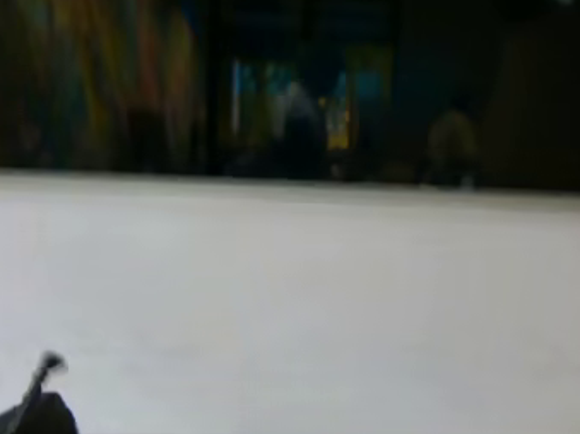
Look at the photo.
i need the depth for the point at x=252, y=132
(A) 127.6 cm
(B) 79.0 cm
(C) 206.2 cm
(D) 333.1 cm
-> B
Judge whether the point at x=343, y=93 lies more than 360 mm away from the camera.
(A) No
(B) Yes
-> B
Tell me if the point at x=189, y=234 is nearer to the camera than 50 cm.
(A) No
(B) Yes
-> A
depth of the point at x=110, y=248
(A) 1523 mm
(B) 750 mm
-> B
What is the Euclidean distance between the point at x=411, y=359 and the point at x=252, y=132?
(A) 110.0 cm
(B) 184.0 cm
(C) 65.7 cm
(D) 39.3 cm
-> D
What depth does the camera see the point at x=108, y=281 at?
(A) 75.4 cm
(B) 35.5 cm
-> A
